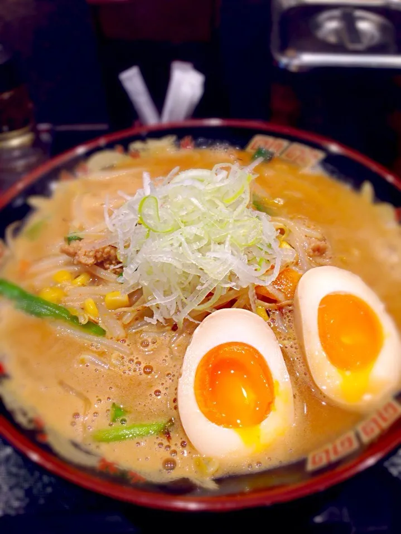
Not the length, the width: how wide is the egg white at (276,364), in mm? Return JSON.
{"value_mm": 40}
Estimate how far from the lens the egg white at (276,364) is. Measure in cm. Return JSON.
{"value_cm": 23.7}
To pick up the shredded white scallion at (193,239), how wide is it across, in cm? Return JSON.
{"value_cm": 6.1}
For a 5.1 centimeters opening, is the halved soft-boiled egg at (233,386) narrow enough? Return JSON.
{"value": true}
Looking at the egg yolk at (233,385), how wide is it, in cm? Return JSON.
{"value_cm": 2.8}
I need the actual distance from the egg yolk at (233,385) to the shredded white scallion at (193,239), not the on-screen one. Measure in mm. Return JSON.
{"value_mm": 60}
